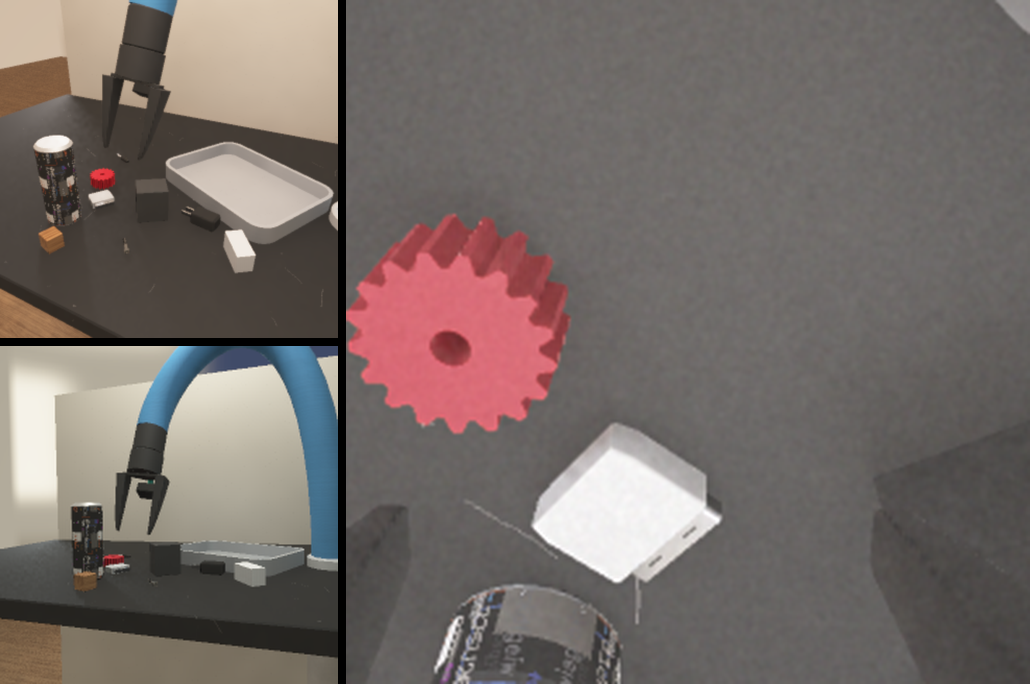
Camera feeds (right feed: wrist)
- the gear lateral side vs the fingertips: Left.
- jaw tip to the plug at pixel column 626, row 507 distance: 3.2 in.
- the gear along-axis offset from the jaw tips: 2.0 in.
